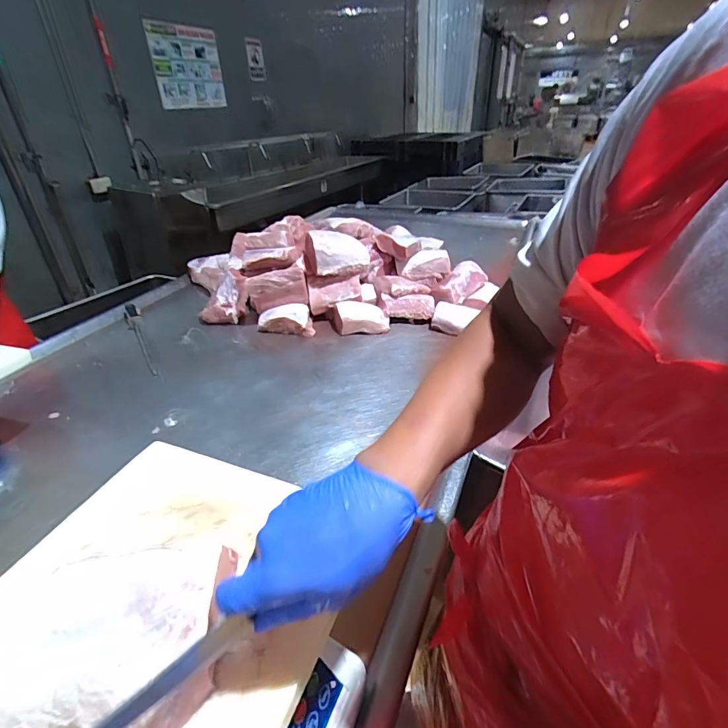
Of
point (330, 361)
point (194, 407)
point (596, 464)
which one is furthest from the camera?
point (330, 361)

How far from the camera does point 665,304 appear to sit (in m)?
0.184

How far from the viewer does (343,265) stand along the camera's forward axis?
1166 millimetres

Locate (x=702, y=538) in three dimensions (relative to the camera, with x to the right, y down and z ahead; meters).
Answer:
(0.120, 0.062, 0.147)

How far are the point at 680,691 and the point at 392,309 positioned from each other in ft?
3.526

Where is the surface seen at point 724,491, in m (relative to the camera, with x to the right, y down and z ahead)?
(0.128, 0.045, 0.146)

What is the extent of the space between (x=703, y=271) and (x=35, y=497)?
0.946 m

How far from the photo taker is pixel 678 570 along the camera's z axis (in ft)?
0.489

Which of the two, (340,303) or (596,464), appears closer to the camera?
(596,464)

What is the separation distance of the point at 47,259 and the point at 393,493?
281.9 centimetres

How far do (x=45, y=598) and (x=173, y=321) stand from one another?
3.414 ft

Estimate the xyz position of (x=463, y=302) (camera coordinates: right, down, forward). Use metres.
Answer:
(0.281, -0.175, 1.167)

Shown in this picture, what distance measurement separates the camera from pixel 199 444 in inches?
31.31

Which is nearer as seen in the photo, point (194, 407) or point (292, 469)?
point (292, 469)

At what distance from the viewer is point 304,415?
0.857 m

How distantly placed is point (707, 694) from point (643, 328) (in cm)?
13.9

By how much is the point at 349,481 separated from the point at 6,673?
0.257 m

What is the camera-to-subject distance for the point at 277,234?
1.274 meters

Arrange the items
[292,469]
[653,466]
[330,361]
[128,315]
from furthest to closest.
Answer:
[128,315] > [330,361] > [292,469] > [653,466]

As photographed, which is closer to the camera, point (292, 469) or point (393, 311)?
point (292, 469)

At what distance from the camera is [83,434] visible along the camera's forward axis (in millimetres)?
831

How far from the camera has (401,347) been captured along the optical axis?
107.0 cm

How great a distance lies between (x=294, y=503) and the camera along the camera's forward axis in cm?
29.0
